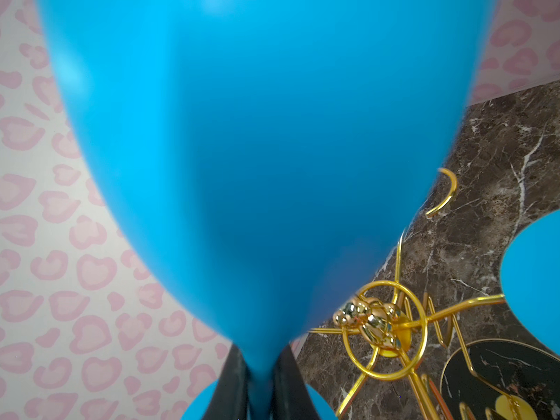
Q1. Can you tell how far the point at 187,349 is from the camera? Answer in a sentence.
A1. The depth is 52.8 cm.

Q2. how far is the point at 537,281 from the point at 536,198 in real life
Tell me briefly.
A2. About 41.5 cm.

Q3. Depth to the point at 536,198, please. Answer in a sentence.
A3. I'd say 41.5 cm.

